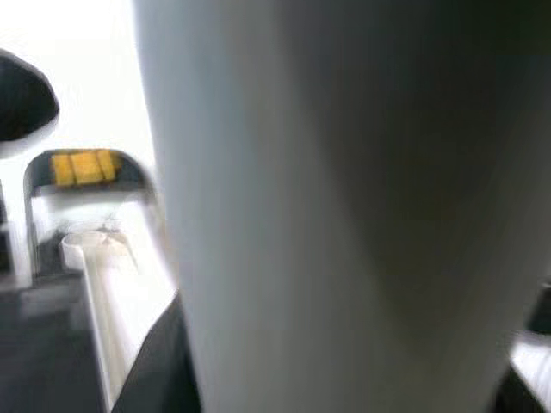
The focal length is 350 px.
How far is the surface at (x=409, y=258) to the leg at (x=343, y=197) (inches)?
0.7
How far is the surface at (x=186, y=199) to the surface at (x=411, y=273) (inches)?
1.8
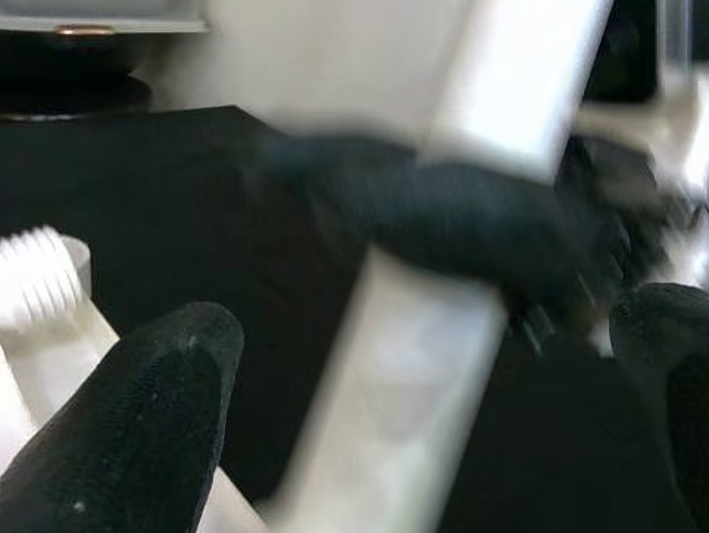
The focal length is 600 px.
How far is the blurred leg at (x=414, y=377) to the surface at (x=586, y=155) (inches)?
3.1
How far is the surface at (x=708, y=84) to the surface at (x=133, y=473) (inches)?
7.2
